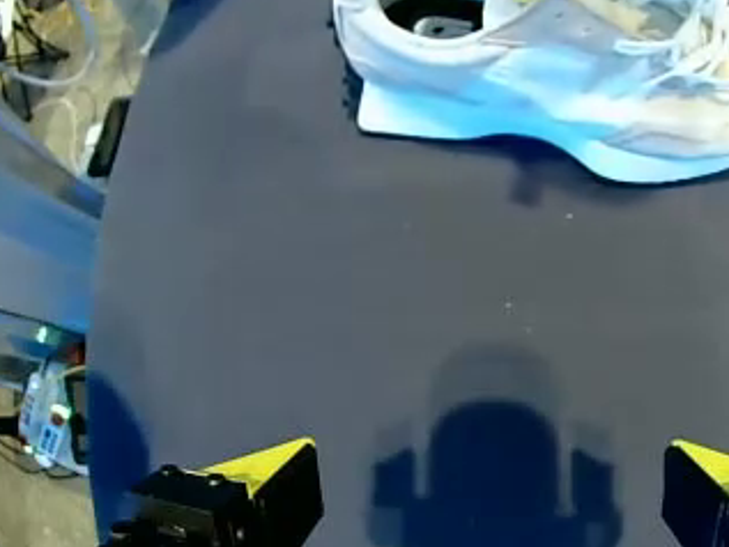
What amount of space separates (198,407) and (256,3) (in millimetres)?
324

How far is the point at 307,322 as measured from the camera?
285 millimetres

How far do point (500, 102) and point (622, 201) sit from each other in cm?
9.4

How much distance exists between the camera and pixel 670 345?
0.733 feet

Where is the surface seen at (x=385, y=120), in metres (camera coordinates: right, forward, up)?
(0.010, 0.287, 0.093)

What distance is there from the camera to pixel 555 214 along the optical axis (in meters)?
0.259

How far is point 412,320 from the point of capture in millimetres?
268

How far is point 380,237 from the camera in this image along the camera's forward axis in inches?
11.21

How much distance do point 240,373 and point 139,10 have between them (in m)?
1.474

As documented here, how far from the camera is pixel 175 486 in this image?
0.079 meters

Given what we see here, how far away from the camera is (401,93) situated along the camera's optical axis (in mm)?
258

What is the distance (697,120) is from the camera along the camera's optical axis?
20.0 centimetres

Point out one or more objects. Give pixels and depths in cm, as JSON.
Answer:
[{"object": "sneaker", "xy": [601, 63], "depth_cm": 19.4}]

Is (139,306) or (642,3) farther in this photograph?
(139,306)

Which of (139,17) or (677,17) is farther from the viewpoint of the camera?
(139,17)

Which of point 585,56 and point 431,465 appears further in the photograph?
point 431,465

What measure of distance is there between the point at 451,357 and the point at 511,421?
48mm

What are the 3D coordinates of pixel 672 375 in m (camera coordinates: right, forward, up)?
(0.164, 0.220, -0.057)
